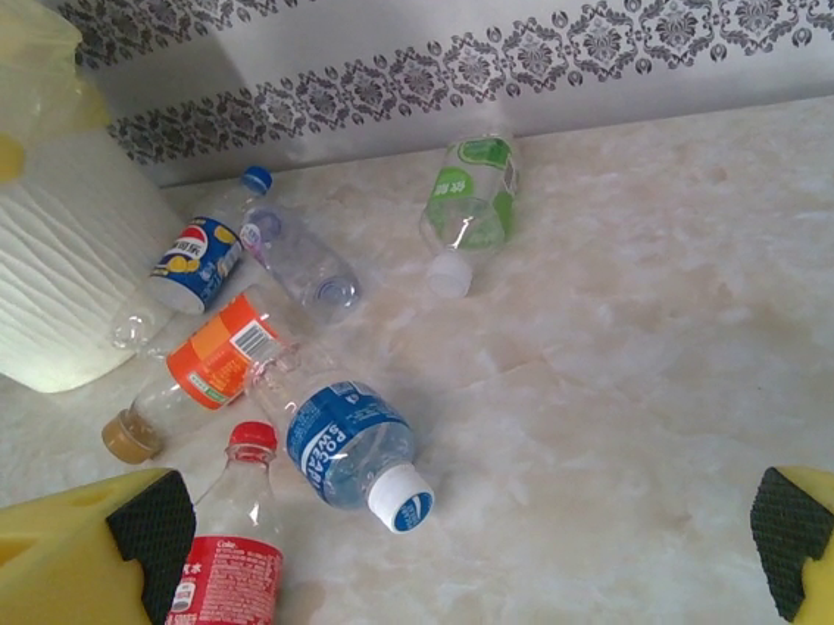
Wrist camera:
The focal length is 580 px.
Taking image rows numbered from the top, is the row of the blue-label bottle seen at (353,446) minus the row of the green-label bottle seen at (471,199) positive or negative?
Positive
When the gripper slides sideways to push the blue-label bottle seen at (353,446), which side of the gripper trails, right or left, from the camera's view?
Right
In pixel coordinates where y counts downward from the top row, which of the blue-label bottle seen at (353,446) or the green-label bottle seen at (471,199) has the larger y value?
The blue-label bottle
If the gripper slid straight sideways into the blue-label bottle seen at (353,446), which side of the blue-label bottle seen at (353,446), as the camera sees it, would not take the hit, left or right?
Left
